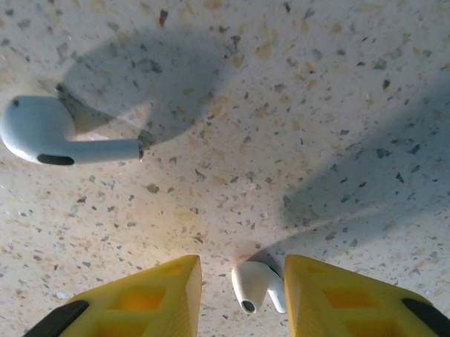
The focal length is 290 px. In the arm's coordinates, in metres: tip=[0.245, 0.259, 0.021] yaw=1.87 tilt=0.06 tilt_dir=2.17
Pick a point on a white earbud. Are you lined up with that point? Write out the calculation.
White earbud: pixel (253, 277)
Spot straight below the gripper: (241, 247)
Offset right in the image ≈ 0.004 m
Offset up in the image ≈ -0.008 m
Image right, in the arm's axes = (cos(yaw), sin(yaw)) = (cos(1.87), sin(1.87)) = (-0.295, 0.956)
Image up, in the arm's axes = (-sin(yaw), cos(yaw)) = (-0.956, -0.295)
Move = offset right · image right + offset up · image up = 0.004 · (-0.295, 0.956) + (-0.008) · (-0.956, -0.295) = (0.006, 0.006) m
Goal = tip + move = (0.245, 0.259) + (0.006, 0.006) = (0.251, 0.265) m
Length of the move = √(0.006² + 0.006²) = 0.008 m
Lined up (within 0.02 m)? 0.008 < 0.02, so yes
